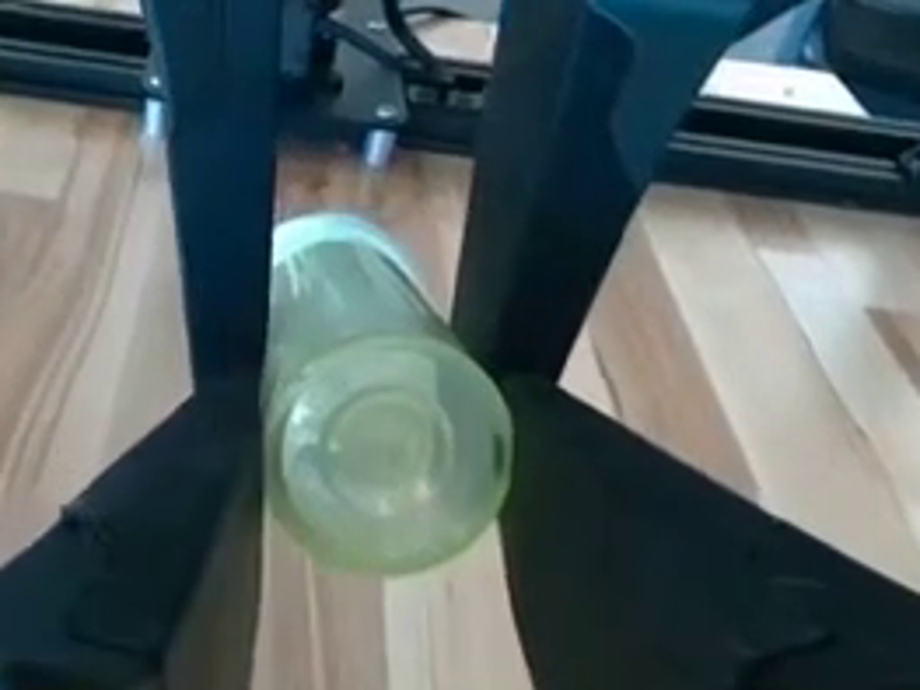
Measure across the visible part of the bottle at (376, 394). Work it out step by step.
Physical size ≈ 2.1 cm
Edge pixels: (264, 394), (498, 394)
Size in the image = 498 − 264 = 234 px
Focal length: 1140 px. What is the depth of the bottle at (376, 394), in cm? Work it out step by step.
Distance from the camera = focal length × physical size / size in the image = 1140 × 2.1 / 234 = 10.2 cm
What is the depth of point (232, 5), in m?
0.107
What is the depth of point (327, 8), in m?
0.540
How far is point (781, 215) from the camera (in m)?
0.559
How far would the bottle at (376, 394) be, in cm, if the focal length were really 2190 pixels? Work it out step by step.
Distance from the camera = focal length × physical size / size in the image = 2190 × 2.1 / 234 = 19.7 cm
